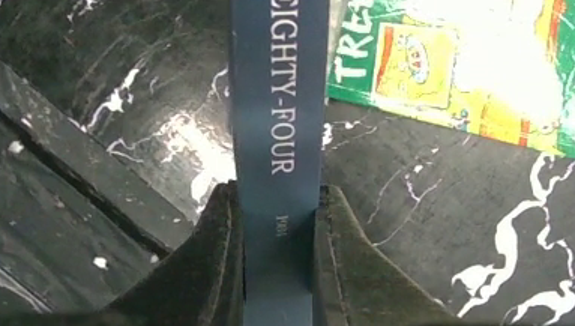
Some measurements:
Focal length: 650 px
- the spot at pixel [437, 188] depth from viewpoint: 35.7cm
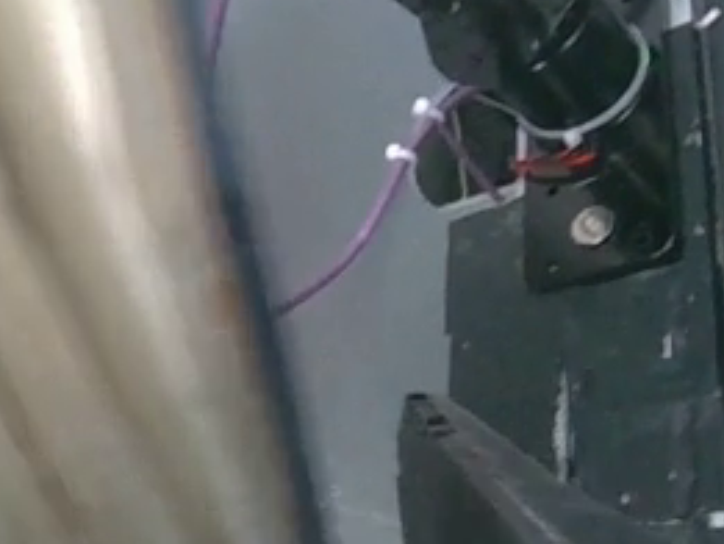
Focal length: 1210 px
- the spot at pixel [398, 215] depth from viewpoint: 63.0cm
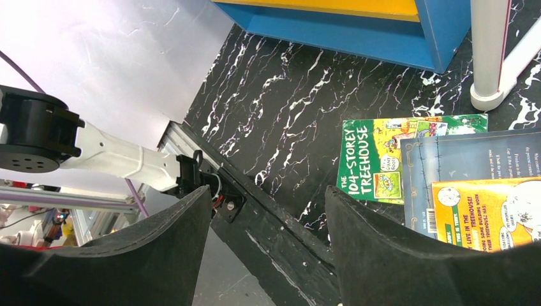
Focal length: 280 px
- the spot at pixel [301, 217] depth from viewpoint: 51.4cm
